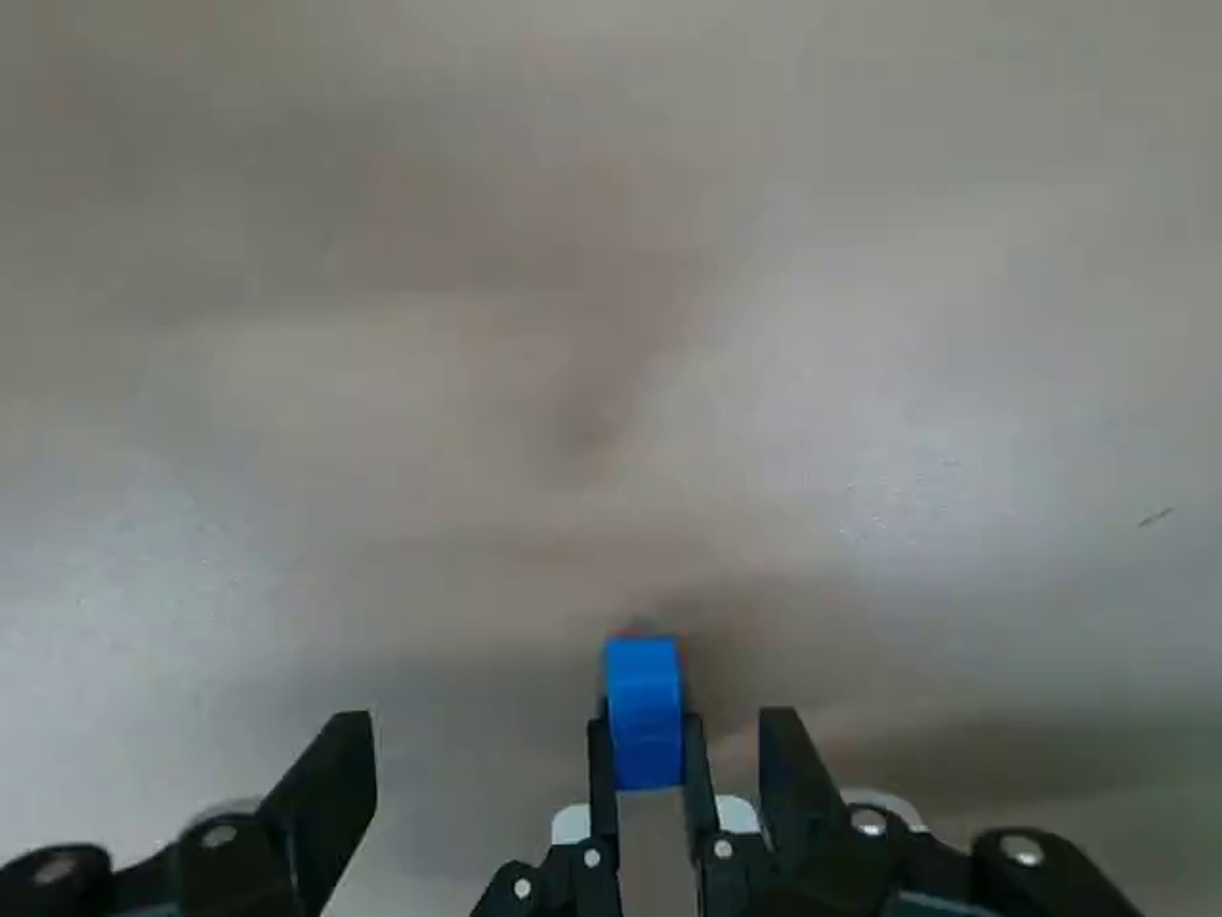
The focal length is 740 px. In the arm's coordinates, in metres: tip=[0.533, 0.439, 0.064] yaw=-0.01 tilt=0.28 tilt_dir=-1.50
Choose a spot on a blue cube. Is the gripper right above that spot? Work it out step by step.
Blue cube: pixel (646, 690)
Spot straight below the gripper: (578, 577)
Offset right in the picture ~ 0.017 m
Offset up in the picture ~ -0.015 m
Picture right, in the arm's axes = (cos(yaw), sin(yaw)) = (cos(-0.01), sin(-0.01)) = (1.000, -0.010)
Picture up, in the arm's axes = (-sin(yaw), cos(yaw)) = (0.010, 1.000)
Move = offset right * picture right + offset up * picture up = 0.017 * (1.000, -0.010) + (-0.015) * (0.010, 1.000) = (0.017, -0.015) m
Goal = tip + move = (0.533, 0.439) + (0.017, -0.015) = (0.550, 0.424) m
Length of the move = sqrt(0.017**2 + (-0.015)**2) = 0.023 m
Lined up (within 0.02 m)? 0.023 >= 0.02, so no
